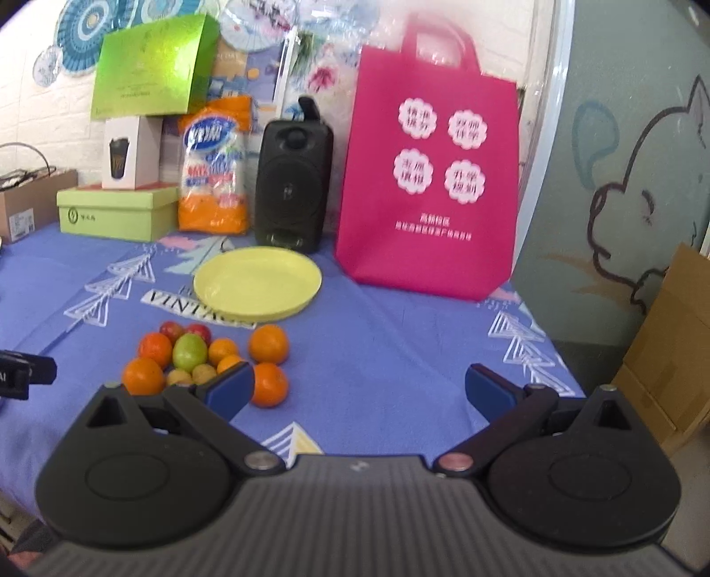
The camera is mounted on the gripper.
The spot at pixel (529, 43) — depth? 51.1 centimetres
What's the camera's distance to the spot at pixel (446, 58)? 52.4 centimetres
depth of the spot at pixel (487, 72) 55.2 centimetres
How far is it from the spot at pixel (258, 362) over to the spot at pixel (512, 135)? 54.2 centimetres
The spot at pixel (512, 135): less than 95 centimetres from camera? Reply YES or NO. YES
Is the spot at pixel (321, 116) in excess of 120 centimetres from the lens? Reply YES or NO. NO
